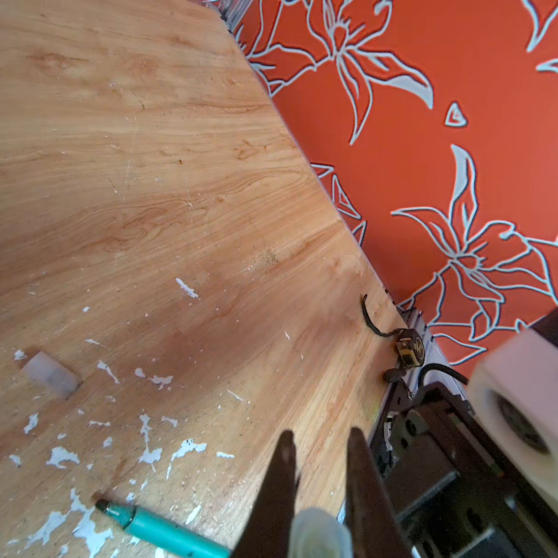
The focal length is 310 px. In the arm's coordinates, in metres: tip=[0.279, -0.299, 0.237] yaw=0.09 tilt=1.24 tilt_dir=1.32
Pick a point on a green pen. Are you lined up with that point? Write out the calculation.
Green pen: at (142, 524)
Spot straight below the gripper: (312, 449)
Error right in the picture ≈ 0.034 m (measured parallel to the ground, though from here the point appears left of the landing spot)
Error up in the picture ≈ -0.018 m
Picture right, in the arm's axes = (cos(yaw), sin(yaw)) = (cos(0.09), sin(0.09)) = (0.996, 0.090)
Picture up, in the arm's axes = (-sin(yaw), cos(yaw)) = (-0.090, 0.996)
Move = error right × picture right + error up × picture up = 0.034 × (0.996, 0.090) + (-0.018) × (-0.090, 0.996) = (0.035, -0.015) m
Goal = tip + move = (0.279, -0.299) + (0.035, -0.015) = (0.314, -0.314) m
Distance to move = √(0.035² + (-0.015)²) = 0.038 m
Lined up (within 0.02 m)? 0.038 ≥ 0.02, so no
